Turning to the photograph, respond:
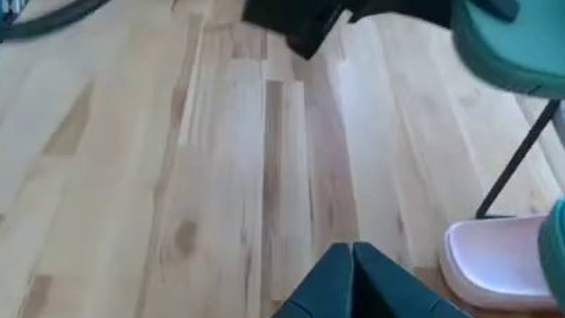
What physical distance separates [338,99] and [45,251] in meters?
0.333

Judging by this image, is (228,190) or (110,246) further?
(228,190)

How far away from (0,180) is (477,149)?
18.67 inches

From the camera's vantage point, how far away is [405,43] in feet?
2.021

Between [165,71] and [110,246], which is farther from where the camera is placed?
[165,71]

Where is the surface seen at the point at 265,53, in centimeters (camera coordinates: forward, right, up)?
(58.0, -2.0, 13.2)

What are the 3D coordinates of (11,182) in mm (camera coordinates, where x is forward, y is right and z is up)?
(421, -243, -21)

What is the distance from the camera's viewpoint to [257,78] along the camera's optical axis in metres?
0.545

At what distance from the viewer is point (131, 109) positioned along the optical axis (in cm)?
49.6

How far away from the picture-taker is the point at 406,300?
0.235 feet

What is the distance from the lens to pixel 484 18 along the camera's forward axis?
0.244 m

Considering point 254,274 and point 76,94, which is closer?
point 254,274

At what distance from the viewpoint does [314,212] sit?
41.7 cm

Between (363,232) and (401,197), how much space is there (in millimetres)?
59

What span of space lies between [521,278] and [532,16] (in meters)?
0.212

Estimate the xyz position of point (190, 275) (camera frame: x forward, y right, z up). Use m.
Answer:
(0.368, -0.074, -0.095)

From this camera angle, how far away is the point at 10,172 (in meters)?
0.428

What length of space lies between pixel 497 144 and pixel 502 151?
0.011 meters

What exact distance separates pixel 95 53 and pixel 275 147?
25.7cm

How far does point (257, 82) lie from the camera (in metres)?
0.540

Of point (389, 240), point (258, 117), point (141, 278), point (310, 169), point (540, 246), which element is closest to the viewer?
point (540, 246)

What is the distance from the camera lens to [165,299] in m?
0.353

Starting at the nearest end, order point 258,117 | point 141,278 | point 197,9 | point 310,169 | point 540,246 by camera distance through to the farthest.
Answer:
point 540,246 → point 141,278 → point 310,169 → point 258,117 → point 197,9
